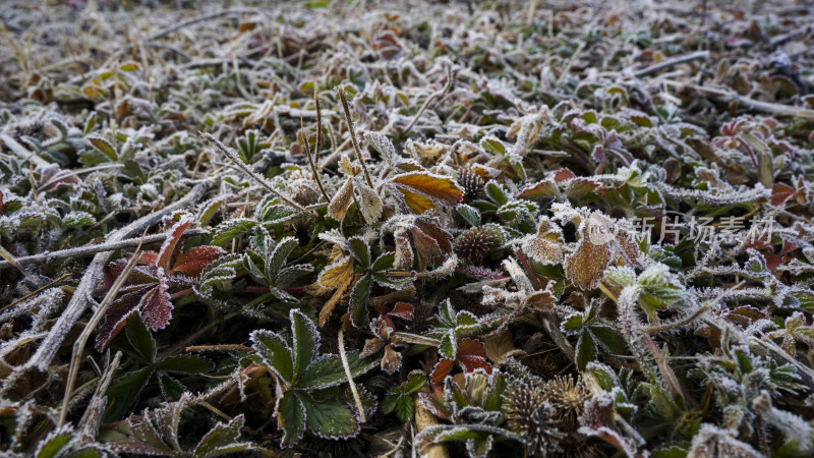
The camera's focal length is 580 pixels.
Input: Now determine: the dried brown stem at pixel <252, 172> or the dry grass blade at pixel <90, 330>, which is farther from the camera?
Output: My answer is the dried brown stem.
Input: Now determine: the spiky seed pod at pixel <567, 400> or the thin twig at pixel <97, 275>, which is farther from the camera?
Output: My answer is the thin twig.
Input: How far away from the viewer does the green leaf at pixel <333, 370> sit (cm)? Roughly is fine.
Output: Approximately 22 cm.
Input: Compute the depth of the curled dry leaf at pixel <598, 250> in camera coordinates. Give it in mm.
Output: The curled dry leaf at pixel <598, 250> sits about 213 mm away.
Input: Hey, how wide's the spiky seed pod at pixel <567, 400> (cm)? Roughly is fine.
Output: It measures about 2 cm.
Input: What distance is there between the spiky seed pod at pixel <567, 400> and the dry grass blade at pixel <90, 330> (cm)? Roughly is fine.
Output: Best guess: 16 cm.
